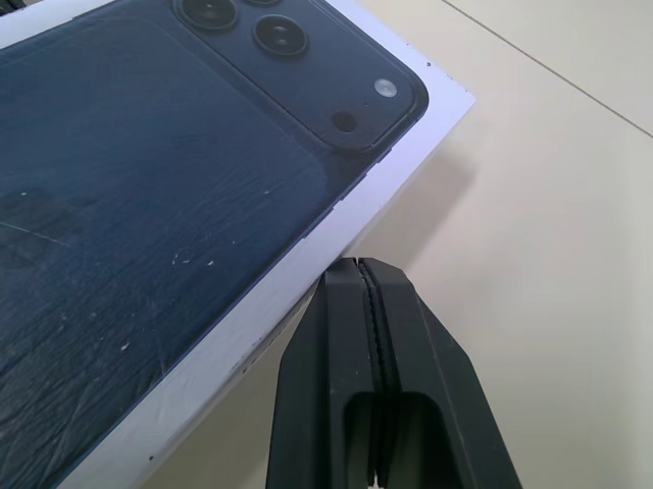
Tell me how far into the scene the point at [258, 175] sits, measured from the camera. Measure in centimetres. Estimated at 9.5 cm.
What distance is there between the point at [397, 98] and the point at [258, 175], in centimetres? Estimated: 5.0 cm.
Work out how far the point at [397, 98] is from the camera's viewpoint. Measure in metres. Roughly 0.116 m.
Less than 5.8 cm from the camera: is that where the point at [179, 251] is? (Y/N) N
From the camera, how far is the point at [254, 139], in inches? 3.9 in.
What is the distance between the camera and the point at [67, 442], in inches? Roughly 2.6 in.
